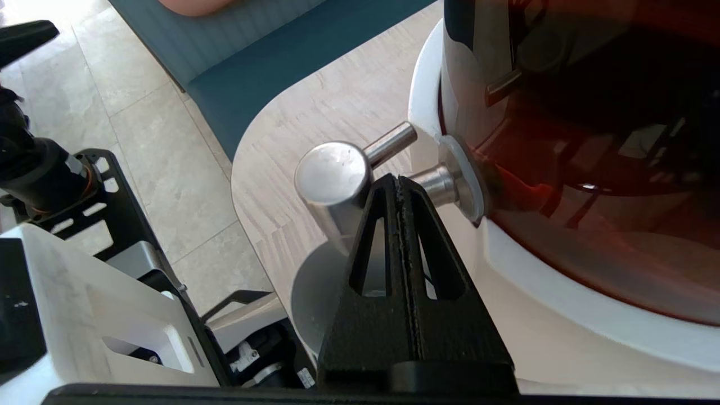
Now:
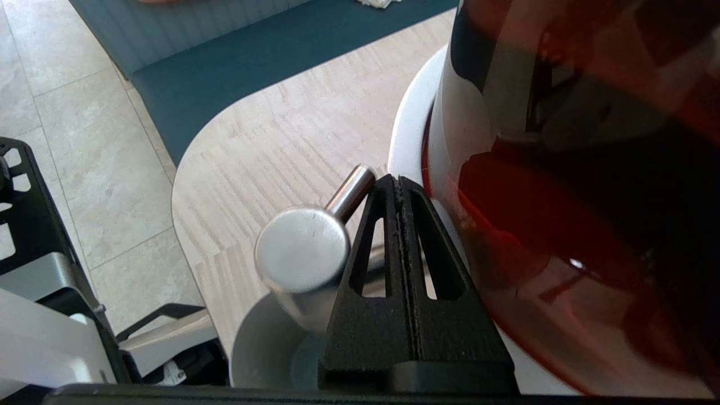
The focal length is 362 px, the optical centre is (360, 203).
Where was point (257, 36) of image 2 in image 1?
[295, 33]
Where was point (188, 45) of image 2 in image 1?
[233, 51]
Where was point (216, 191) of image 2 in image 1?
[269, 176]
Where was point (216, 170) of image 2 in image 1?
[267, 157]
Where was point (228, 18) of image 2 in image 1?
[266, 20]
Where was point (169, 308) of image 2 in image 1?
[238, 295]
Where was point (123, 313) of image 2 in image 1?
[200, 302]
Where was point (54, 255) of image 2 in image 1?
[142, 243]
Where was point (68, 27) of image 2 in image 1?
[130, 51]
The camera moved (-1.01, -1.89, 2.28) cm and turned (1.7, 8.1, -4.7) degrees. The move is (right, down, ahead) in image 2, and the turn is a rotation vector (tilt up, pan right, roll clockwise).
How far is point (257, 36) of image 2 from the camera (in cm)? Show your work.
Same point in image 1: (295, 33)
Lens distortion: small
Without the rotation = (295, 33) rotated by (-1.7, -8.1, 4.7) degrees = (256, 34)
Parallax in y = 34 - 36 = -2 px, too small to triangulate
Estimated depth ≈ 101.5 cm
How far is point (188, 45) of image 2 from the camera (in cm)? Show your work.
Same point in image 1: (233, 51)
Lens distortion: small
Without the rotation = (233, 51) rotated by (-1.7, -8.1, 4.7) degrees = (188, 42)
Parallax in y = 42 - 45 = -3 px, too small to triangulate
Estimated depth ≈ 99.4 cm
